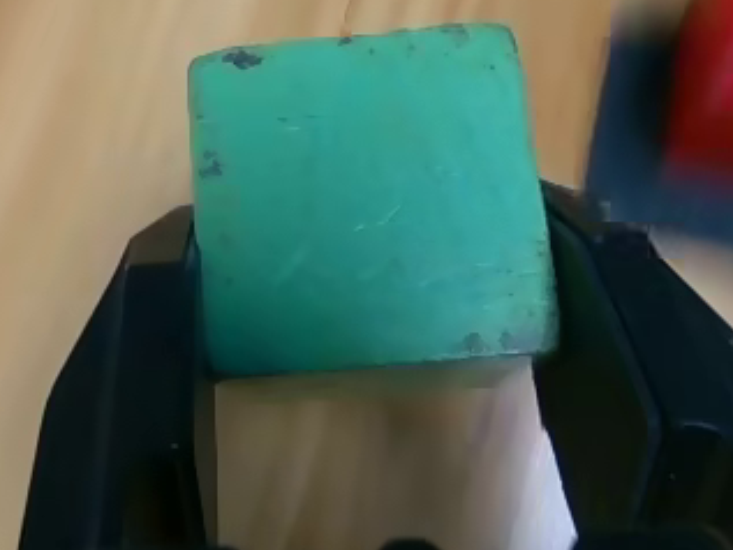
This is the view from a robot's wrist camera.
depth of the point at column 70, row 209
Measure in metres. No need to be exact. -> 0.20
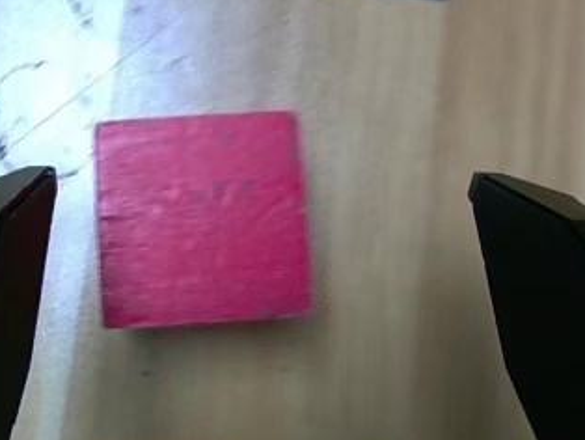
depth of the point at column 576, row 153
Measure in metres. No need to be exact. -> 0.19
